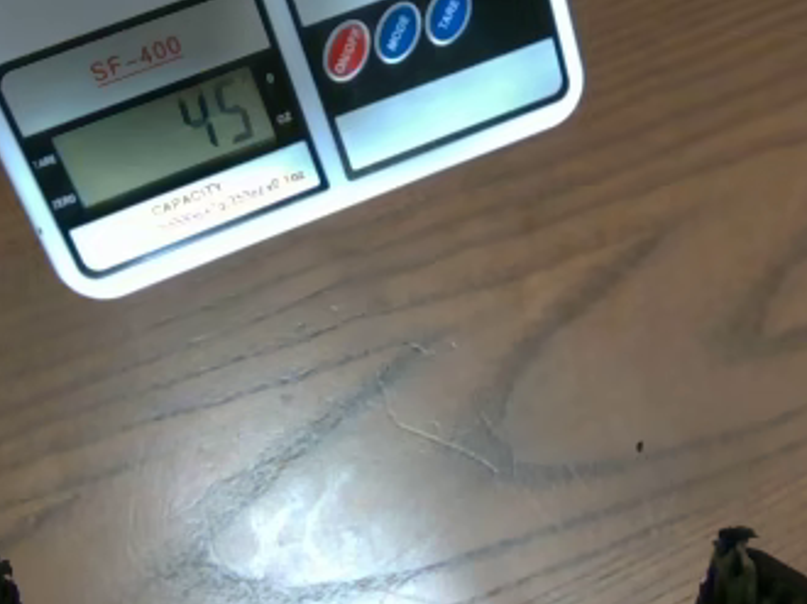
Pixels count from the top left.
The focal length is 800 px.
Query: Does the width of the display at [201, 125] exceed 1.2 inches? Answer yes or no.
Result: No.
Query: Does the scale at [235, 64] need moving right or left to be centred horizontally in the frame?
Result: Right.
